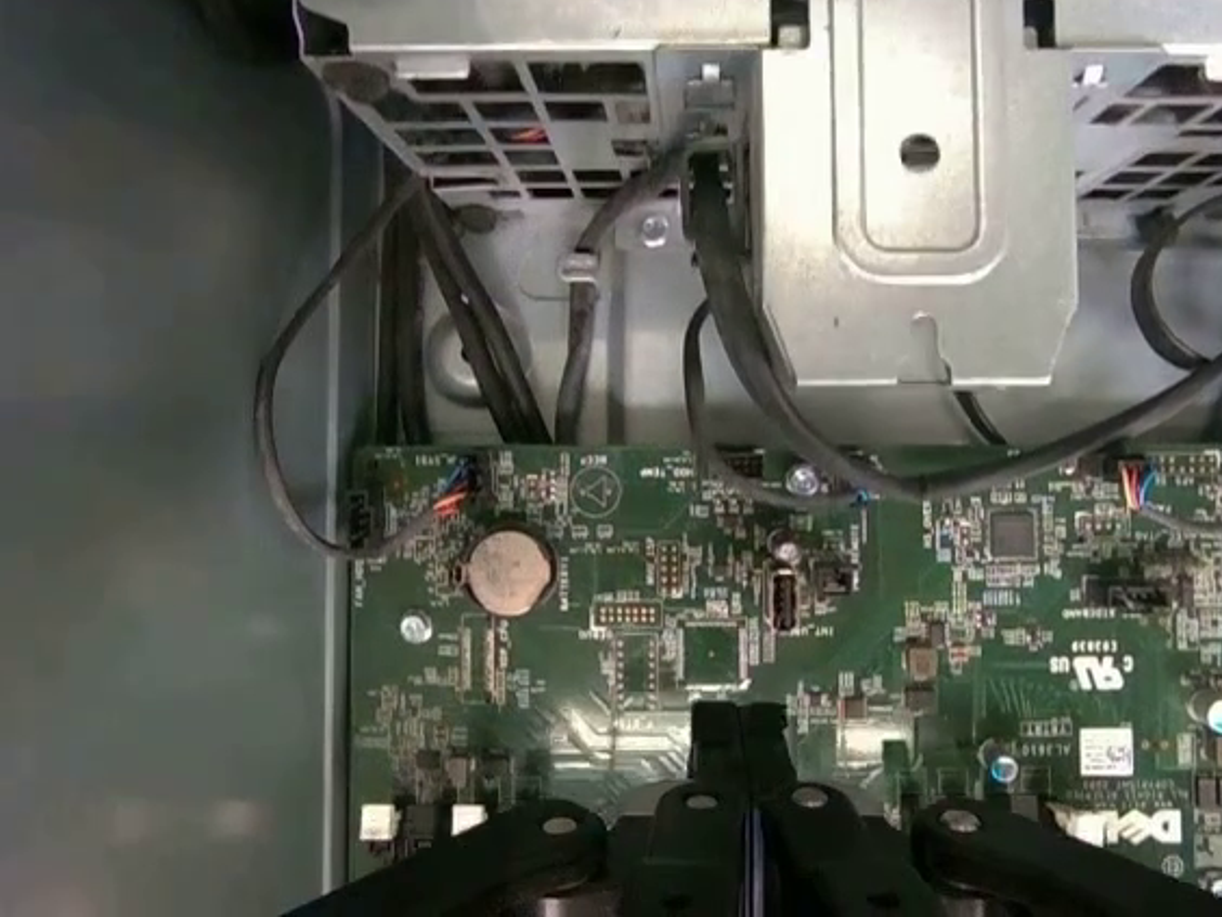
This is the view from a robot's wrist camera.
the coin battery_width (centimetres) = 2.1
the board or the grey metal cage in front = grey metal cage
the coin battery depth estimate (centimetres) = 20.4
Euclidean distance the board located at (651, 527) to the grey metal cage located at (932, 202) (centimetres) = 11.0
